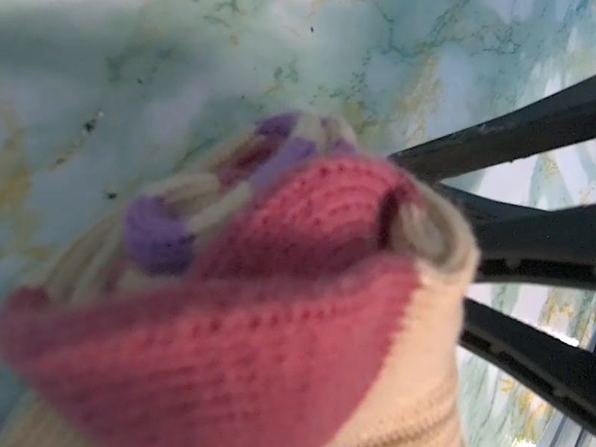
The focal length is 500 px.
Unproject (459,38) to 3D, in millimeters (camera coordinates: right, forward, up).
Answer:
(56, 167, 60)

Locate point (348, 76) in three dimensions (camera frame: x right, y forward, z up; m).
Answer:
(0.014, 0.128, 0.036)

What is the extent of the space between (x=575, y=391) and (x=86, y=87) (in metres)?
0.110

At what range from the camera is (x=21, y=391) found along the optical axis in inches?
3.16

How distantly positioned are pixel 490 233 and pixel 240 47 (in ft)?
0.204

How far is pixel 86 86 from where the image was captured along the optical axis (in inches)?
3.24

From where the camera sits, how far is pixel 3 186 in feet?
0.248

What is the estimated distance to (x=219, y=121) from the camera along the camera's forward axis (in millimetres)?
101

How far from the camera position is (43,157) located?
0.259 ft

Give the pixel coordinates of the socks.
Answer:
[225,366]

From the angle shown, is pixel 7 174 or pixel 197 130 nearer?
pixel 7 174

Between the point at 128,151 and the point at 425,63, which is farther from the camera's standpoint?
the point at 425,63

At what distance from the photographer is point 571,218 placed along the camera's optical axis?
0.298 ft

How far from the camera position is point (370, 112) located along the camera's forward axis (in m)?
0.136

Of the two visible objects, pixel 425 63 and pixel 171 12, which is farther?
pixel 425 63

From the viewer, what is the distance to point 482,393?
7.87 inches

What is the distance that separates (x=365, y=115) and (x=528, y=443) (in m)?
0.184

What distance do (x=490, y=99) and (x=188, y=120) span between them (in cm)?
13.2
